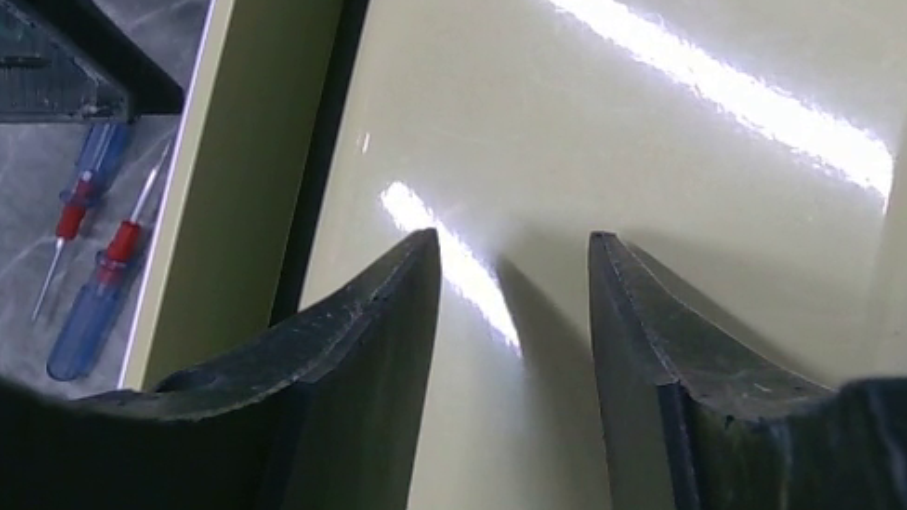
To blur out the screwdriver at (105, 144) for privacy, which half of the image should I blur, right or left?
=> left
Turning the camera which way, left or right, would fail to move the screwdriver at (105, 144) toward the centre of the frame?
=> right
